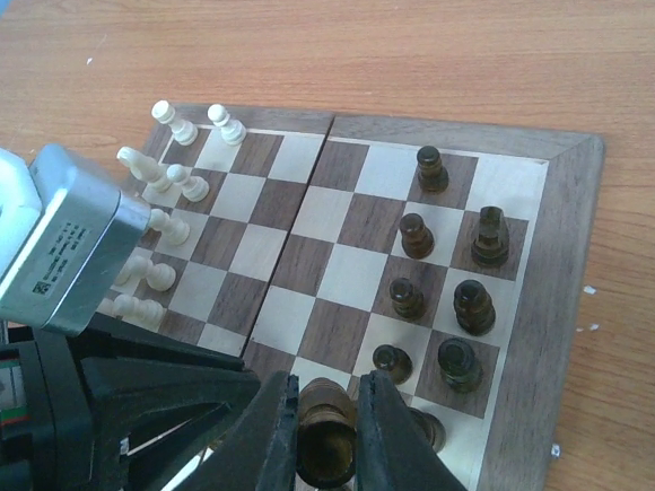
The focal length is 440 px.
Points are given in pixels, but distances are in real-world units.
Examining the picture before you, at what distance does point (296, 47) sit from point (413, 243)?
0.213 metres

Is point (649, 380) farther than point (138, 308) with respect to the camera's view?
No

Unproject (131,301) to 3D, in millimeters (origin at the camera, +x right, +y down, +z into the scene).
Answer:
(-105, 30, 237)

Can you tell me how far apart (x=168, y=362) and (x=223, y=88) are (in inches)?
10.02

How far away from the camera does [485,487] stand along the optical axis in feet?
0.567

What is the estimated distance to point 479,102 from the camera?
0.879 feet

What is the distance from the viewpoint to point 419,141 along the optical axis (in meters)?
0.241

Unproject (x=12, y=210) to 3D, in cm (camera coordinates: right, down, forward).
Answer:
(-7.3, -0.8, 10.1)

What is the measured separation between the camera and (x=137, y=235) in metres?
0.123

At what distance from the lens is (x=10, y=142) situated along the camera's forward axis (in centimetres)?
42.7

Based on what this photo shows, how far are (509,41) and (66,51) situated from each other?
441 millimetres

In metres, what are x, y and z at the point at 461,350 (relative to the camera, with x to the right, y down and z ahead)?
(0.046, 0.036, 0.151)

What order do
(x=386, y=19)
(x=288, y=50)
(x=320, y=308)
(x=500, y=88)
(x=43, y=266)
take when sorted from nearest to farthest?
(x=43, y=266) → (x=320, y=308) → (x=500, y=88) → (x=386, y=19) → (x=288, y=50)

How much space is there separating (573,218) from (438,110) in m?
0.113

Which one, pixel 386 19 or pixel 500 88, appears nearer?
pixel 500 88

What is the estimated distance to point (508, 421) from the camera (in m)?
0.178

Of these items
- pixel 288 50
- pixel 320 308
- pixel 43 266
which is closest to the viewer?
pixel 43 266

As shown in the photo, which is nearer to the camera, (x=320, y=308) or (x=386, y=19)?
(x=320, y=308)

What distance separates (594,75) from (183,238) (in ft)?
0.847

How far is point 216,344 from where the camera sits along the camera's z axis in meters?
0.235

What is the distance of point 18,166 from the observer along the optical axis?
0.353 ft

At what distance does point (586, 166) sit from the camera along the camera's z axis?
0.678 feet

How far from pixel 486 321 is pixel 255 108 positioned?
0.655 ft
